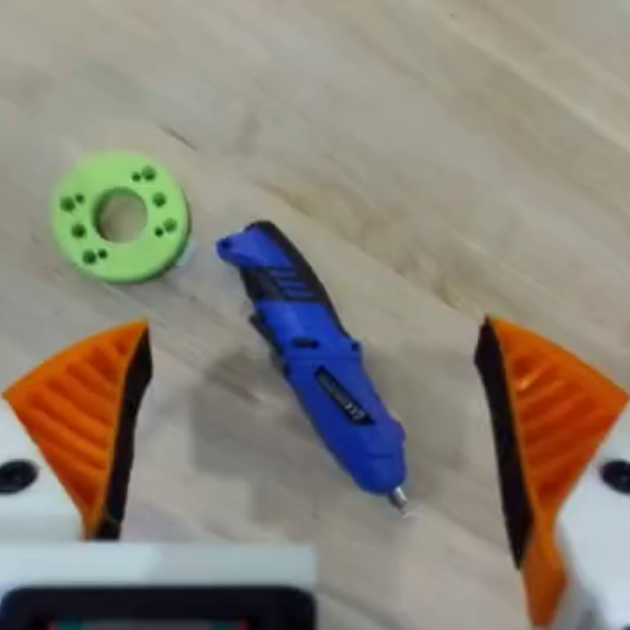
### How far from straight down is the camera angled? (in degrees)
9 degrees

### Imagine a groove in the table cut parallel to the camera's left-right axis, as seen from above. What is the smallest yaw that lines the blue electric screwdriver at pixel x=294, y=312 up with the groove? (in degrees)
59 degrees

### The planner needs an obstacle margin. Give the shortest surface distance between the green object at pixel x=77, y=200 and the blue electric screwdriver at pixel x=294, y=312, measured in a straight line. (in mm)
22 mm

